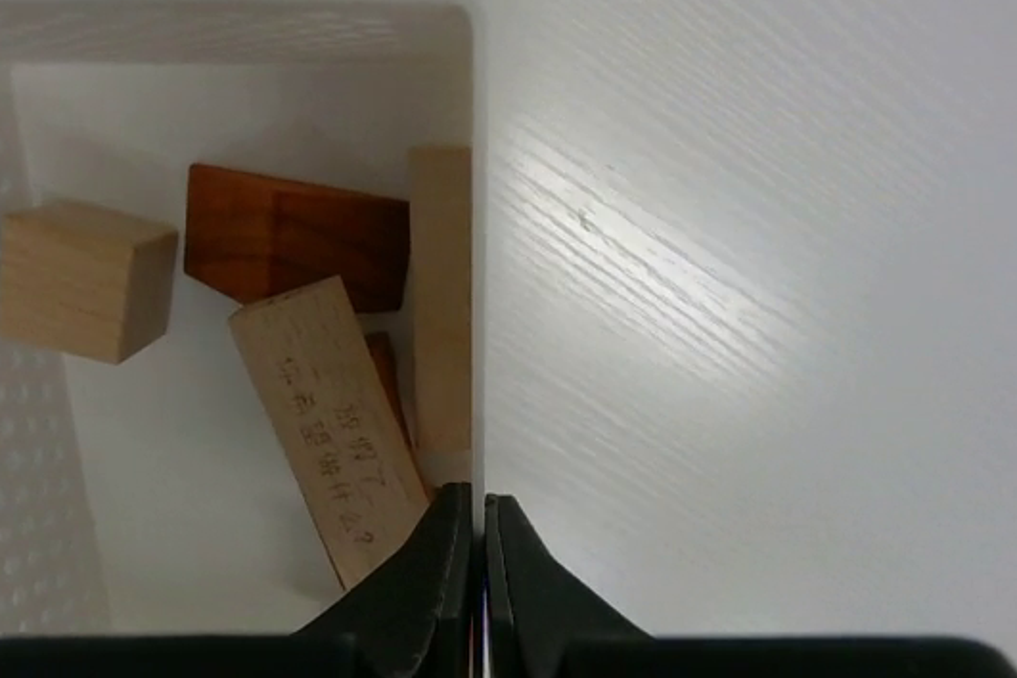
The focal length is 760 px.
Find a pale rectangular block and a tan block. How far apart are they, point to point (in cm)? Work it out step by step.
Pale rectangular block: at (301, 339), depth ~ 16.1 cm
Tan block: at (87, 271), depth ~ 17.6 cm
Offset in the image plane ~ 5.7 cm
Depth offset = 17.6 - 16.1 = 1.5 cm
Distance = sqrt(offset in the image plane**2 + depth offset**2) = sqrt(5.7**2 + 1.5**2) = 5.9 cm
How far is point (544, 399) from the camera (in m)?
0.225
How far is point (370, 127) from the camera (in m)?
0.195
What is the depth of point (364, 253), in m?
0.192
